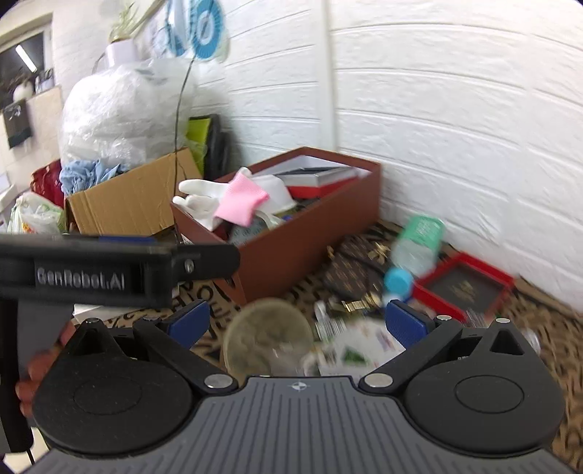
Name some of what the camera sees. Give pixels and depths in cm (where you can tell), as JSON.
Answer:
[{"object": "clear bottle", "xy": [414, 252]}, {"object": "red tray", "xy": [466, 288], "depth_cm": 30.3}, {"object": "pink cloth", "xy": [241, 202], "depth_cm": 34.2}, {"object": "white glove", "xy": [199, 193]}, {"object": "brown box", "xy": [310, 237], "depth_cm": 33.6}, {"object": "dark pouch", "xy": [355, 277], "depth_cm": 30.0}]

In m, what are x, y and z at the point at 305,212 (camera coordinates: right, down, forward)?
(0.007, -0.026, 0.310)

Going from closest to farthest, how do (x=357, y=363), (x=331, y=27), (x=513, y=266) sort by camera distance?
1. (x=357, y=363)
2. (x=513, y=266)
3. (x=331, y=27)

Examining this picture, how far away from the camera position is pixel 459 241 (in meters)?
0.39

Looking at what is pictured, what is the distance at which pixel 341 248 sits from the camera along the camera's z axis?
34.7cm

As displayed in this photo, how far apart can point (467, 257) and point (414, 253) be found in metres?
0.11

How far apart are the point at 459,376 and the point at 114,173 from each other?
662mm

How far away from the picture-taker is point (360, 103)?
41.6 centimetres

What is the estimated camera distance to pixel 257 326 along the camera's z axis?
229 mm

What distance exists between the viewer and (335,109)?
0.46 metres

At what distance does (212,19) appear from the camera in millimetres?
566

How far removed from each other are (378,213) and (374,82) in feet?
0.73

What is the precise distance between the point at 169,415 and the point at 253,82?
2.219 ft

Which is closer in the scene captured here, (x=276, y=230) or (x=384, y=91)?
(x=276, y=230)

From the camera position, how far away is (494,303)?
24.7 cm

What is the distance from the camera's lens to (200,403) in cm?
4.7

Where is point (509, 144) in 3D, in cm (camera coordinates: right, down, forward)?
(27.9, -12.1, 26.8)
